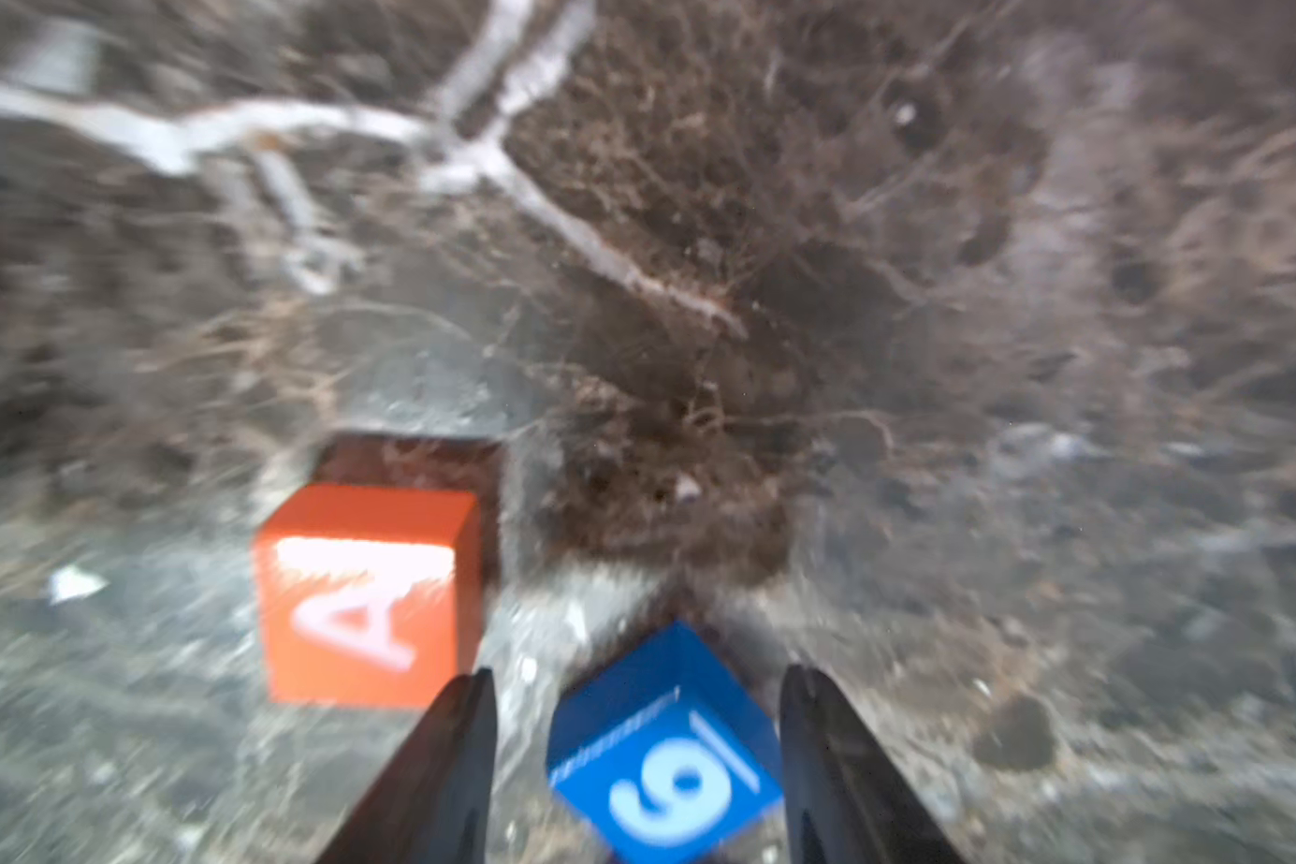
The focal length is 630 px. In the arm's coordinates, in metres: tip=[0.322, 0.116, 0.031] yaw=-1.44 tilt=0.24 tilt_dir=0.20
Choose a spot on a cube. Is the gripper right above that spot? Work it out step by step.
Cube: at (366, 601)
Spot straight below the gripper: (633, 665)
Error right in the picture ≈ -0.040 m
Error up in the picture ≈ 0.015 m
Picture right, in the arm's axes = (cos(yaw), sin(yaw)) = (cos(-1.44), sin(-1.44)) = (0.130, -0.991)
Picture up, in the arm's axes = (-sin(yaw), cos(yaw)) = (0.991, 0.130)
Move = error right × picture right + error up × picture up = -0.040 × (0.130, -0.991) + 0.015 × (0.991, 0.130) = (0.010, 0.042) m
Goal = tip + move = (0.322, 0.116) + (0.010, 0.042) = (0.332, 0.158) m
Length of the move = √(0.010² + 0.042²) = 0.043 m
Lined up (within 0.02 m)? 0.043 ≥ 0.02, so no
